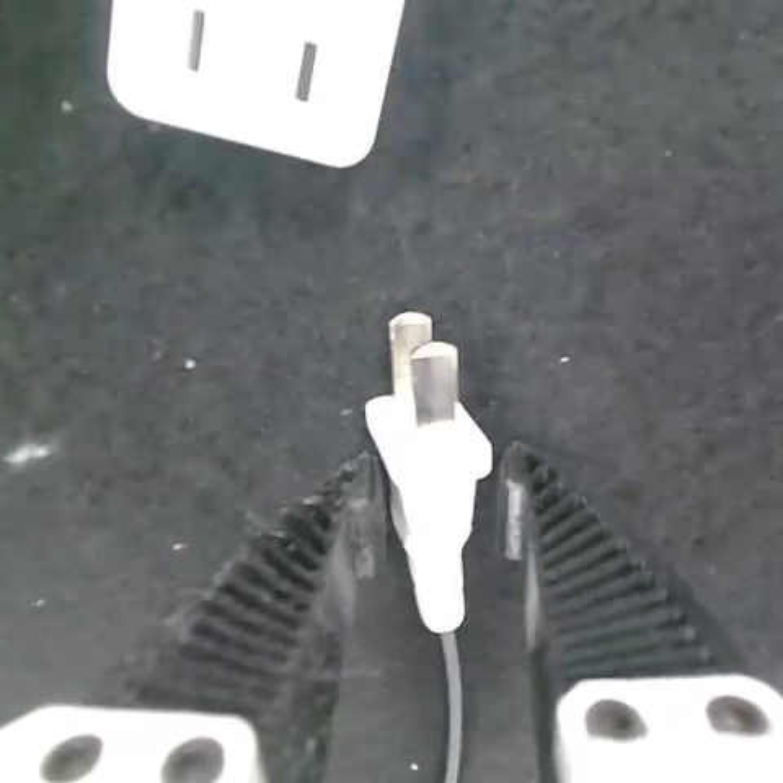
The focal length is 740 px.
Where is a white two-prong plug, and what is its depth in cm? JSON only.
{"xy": [436, 452], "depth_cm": 10.9}
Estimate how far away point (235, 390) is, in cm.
11.6
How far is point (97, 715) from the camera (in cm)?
7.5
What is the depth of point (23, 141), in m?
0.099
